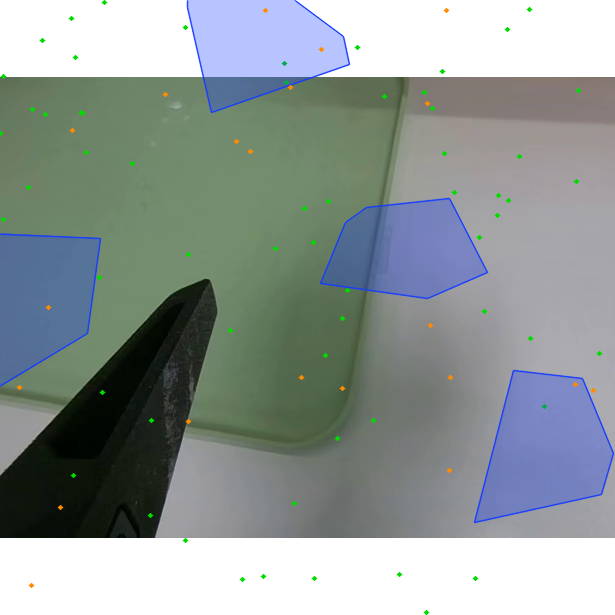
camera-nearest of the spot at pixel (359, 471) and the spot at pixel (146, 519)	spot at pixel (146, 519)
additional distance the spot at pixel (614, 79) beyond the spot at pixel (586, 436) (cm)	6.2
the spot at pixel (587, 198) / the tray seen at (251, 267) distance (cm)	20.5
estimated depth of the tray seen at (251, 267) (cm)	33.5
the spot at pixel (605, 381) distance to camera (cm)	26.1
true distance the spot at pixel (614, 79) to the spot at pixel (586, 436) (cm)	22.5
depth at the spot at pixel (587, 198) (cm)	29.6
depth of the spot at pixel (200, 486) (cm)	29.9
